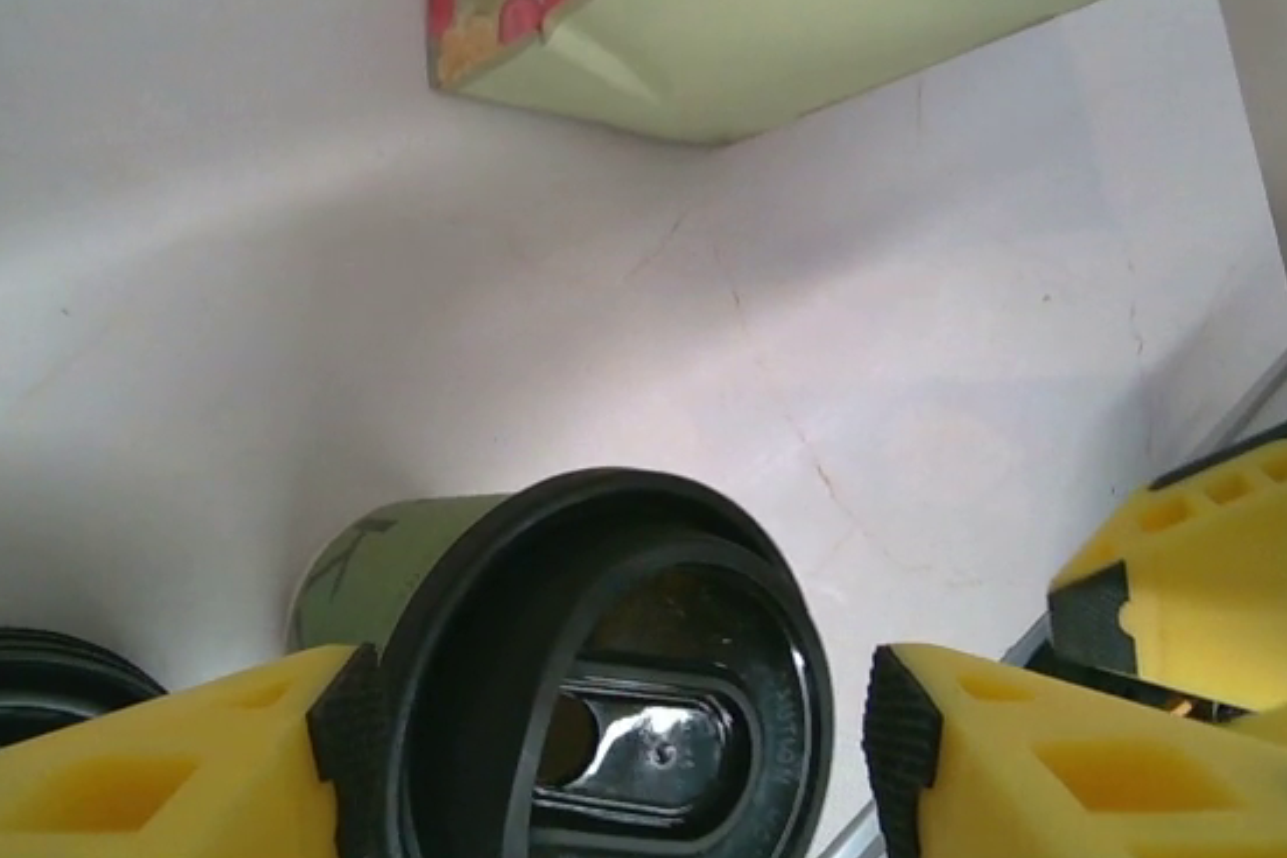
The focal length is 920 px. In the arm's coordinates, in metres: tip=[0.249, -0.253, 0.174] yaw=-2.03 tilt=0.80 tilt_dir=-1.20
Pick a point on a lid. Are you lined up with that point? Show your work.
Lid: at (602, 712)
Where the gripper would land if it went straight down: (429, 619)
Offset right in the picture ≈ 0.023 m
Offset up in the picture ≈ -0.015 m
Picture right, in the arm's axes = (cos(yaw), sin(yaw)) = (cos(-2.03), sin(-2.03)) = (-0.443, -0.896)
Picture up, in the arm's axes = (-sin(yaw), cos(yaw)) = (0.896, -0.443)
Move = offset right × picture right + offset up × picture up = 0.023 × (-0.443, -0.896) + (-0.015) × (0.896, -0.443) = (-0.024, -0.014) m
Target = tip + move = (0.249, -0.253) + (-0.024, -0.014) = (0.225, -0.267) m
Length of the move = √((-0.024)² + (-0.014)²) = 0.028 m
Lined up (within 0.02 m)? 0.028 ≥ 0.02, so no
